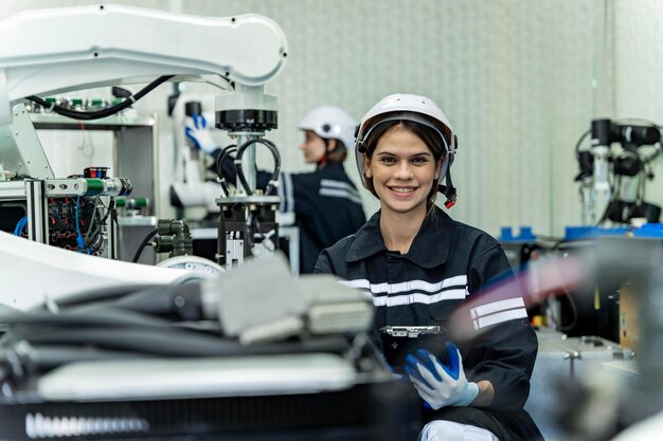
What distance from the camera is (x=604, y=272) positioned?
1145mm

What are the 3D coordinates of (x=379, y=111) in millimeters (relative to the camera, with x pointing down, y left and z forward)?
(-271, -120, 2199)

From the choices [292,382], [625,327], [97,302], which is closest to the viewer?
[292,382]

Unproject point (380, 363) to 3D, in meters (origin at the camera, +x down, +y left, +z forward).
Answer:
(0.17, -0.06, 1.07)

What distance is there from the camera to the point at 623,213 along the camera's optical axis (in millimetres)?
5074

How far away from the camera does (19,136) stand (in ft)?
9.05

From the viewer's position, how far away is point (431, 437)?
1.78 metres

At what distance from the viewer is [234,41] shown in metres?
1.76

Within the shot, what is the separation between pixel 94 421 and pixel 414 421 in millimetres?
435

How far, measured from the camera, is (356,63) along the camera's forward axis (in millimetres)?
6500

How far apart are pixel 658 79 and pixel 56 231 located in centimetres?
421

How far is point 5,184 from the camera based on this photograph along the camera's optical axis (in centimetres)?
257

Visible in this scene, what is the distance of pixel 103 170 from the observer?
2.72 m

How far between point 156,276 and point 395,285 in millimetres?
824

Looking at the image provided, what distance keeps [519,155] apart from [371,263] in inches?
188

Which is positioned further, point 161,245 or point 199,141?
point 199,141

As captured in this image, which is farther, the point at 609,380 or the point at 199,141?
the point at 199,141

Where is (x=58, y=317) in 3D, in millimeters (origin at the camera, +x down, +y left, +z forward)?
(116, 323, 1048)

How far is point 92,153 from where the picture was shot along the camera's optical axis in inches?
225

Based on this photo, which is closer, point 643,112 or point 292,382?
point 292,382

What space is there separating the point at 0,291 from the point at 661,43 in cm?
486

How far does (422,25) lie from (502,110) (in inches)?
35.0

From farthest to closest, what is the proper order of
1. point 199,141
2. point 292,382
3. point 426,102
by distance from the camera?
point 199,141 > point 426,102 > point 292,382
